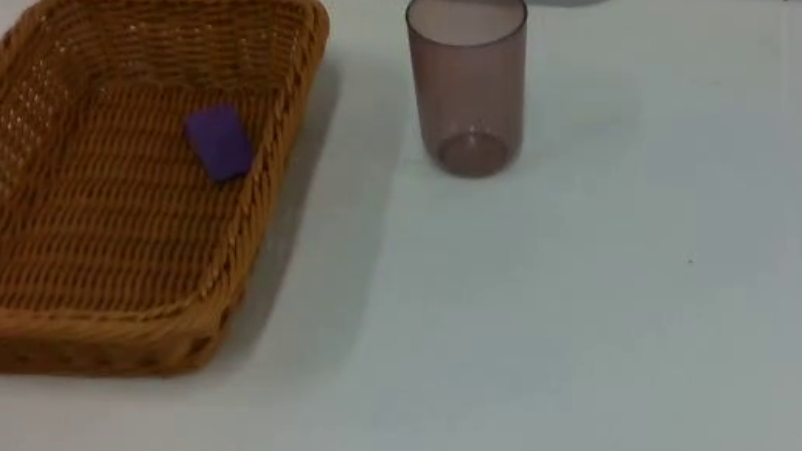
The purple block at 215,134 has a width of 3.1 cm.
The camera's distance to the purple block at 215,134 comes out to 57.1 cm.
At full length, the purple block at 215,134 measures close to 4.5 cm.
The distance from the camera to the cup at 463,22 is 57.3 cm.
